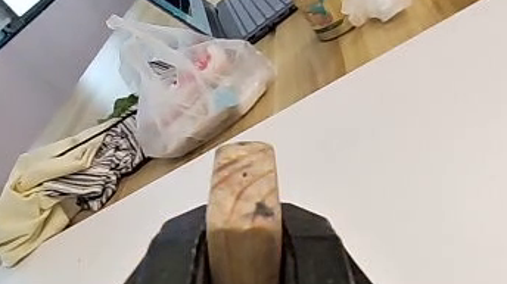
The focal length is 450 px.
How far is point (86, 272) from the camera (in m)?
0.455
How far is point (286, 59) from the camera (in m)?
0.546
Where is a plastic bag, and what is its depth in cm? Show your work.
Location: (195, 83)
Opposite edges: (132, 90), (260, 56)
Apparent size = √((260 − 132)² + (90 − 56)²) = 132 px
True size ≈ 15.6 cm
Distance = focal length × true size / apparent size = 450 × 15.6 / 132 = 53.2 cm
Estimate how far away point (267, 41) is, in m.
0.618
